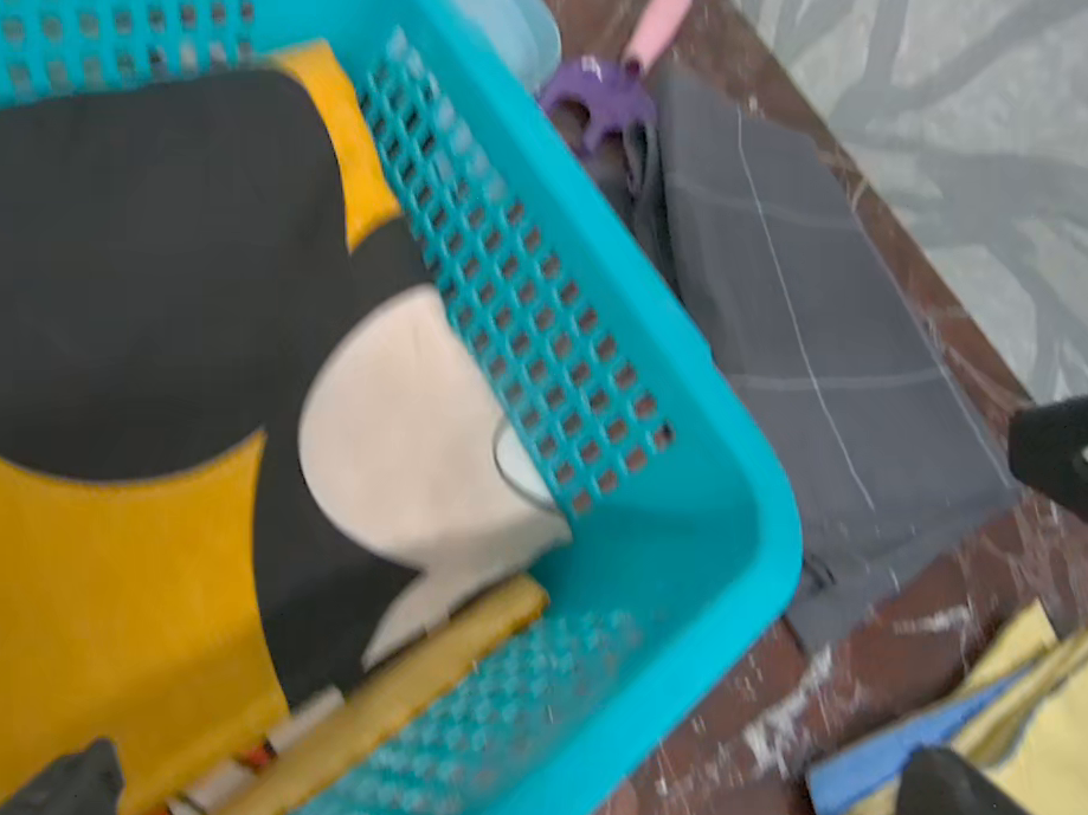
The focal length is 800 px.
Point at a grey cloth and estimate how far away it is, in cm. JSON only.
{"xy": [793, 298], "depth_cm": 42.9}
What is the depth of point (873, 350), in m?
0.439
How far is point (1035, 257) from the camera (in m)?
0.563
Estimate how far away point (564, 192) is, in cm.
25.8
